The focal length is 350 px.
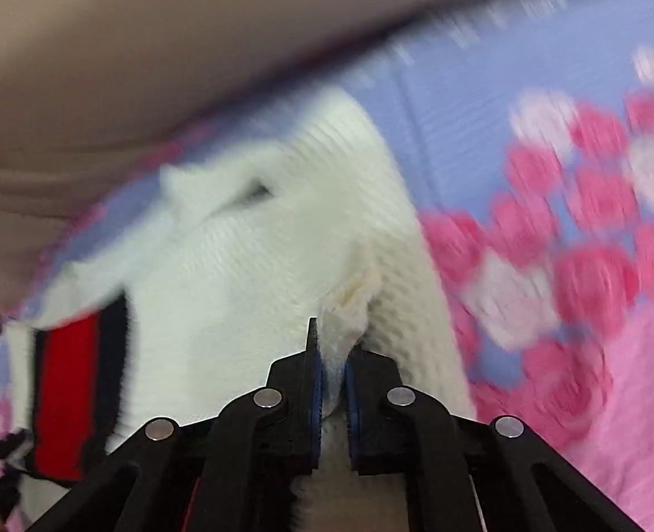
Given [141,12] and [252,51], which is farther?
[252,51]

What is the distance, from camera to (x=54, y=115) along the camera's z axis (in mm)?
253

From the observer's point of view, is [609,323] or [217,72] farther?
[217,72]

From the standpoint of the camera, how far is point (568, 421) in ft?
0.327

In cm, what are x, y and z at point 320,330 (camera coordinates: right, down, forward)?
(-0.2, 2.2, 11.8)

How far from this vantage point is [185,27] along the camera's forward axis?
0.667ft

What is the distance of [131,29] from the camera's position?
18.8 cm

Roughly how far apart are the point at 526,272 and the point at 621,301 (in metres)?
0.047

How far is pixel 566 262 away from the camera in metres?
0.124

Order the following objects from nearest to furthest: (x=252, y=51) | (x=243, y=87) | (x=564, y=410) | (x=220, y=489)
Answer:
(x=220, y=489), (x=564, y=410), (x=252, y=51), (x=243, y=87)

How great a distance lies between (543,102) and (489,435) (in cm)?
18.1

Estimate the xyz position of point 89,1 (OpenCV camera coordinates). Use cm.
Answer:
(-17.6, -18.7, 14.9)

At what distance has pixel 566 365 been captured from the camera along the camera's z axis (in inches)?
4.31

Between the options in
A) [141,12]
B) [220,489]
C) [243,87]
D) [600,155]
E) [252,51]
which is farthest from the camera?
[243,87]

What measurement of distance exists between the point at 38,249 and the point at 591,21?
830mm

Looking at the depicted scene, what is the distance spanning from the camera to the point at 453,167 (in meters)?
0.172

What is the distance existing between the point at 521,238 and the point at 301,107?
0.213 metres

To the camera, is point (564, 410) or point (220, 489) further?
point (564, 410)

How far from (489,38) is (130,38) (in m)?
0.279

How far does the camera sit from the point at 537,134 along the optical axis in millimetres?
151

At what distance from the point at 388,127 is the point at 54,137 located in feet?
1.198

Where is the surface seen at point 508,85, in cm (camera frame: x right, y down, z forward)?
(11.3, -11.0, 17.2)

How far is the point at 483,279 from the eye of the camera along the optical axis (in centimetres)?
14.3
